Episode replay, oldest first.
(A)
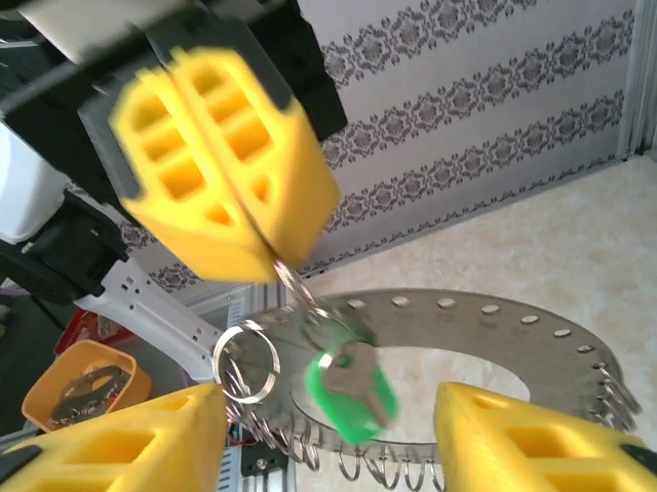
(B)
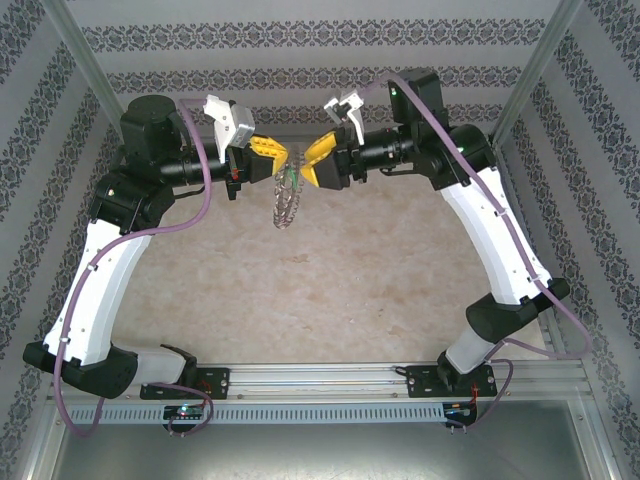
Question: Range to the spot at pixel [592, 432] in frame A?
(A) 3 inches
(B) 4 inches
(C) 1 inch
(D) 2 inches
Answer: A

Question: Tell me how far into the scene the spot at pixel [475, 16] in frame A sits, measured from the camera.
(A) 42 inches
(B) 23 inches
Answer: B

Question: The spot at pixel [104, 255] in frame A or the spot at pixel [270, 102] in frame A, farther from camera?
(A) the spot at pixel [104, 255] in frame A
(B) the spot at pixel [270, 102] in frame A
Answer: A

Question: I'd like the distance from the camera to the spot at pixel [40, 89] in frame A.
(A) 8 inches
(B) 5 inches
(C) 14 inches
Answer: B

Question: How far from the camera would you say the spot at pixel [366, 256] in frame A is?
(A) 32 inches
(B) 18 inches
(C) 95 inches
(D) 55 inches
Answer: A

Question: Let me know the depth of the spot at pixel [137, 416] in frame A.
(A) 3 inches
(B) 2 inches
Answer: A

